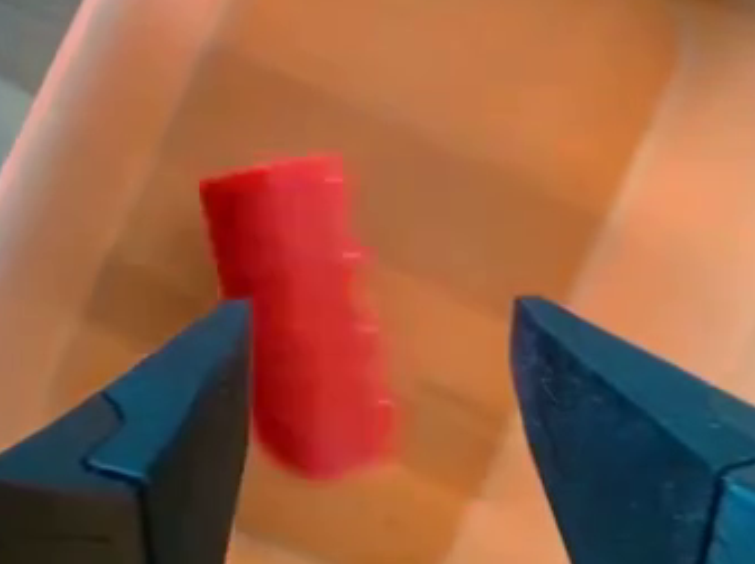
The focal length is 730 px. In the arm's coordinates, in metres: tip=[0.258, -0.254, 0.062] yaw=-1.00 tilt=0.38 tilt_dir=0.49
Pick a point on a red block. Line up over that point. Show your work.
Red block: pixel (303, 318)
Going straight down, the gripper lands at: (365, 299)
Error right in the image: about -0.012 m
Error up in the image: about -0.003 m
Image right, in the arm's axes = (cos(yaw), sin(yaw)) = (cos(-1.00), sin(-1.00)) = (0.540, -0.841)
Image up, in the arm's axes = (-sin(yaw), cos(yaw)) = (0.841, 0.540)
Move = error right * image right + error up * image up = -0.012 * (0.540, -0.841) + (-0.003) * (0.841, 0.540) = (-0.009, 0.008) m
New position = tip + move = (0.258, -0.254) + (-0.009, 0.008) = (0.249, -0.246) m
Length of the move = sqrt((-0.009)^2 + 0.008^2) = 0.012 m
Already lined up (within 0.02 m)? 0.012 < 0.02, so yes
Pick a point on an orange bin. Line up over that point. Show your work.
Orange bin: pixel (599, 92)
Going straight down, the gripper lands at: (365, 299)
Error right in the image: about 0.062 m
Error up in the image: about 0.048 m
Image right, in the arm's axes = (cos(yaw), sin(yaw)) = (cos(-1.00), sin(-1.00)) = (0.540, -0.841)
Image up, in the arm's axes = (-sin(yaw), cos(yaw)) = (0.841, 0.540)
Move = error right * image right + error up * image up = 0.062 * (0.540, -0.841) + 0.048 * (0.841, 0.540) = (0.074, -0.026) m
New position = tip + move = (0.258, -0.254) + (0.074, -0.026) = (0.332, -0.280) m
Length of the move = sqrt(0.074^2 + (-0.026)^2) = 0.078 m
Already lined up (within 0.02 m)? 0.078 >= 0.02, so no
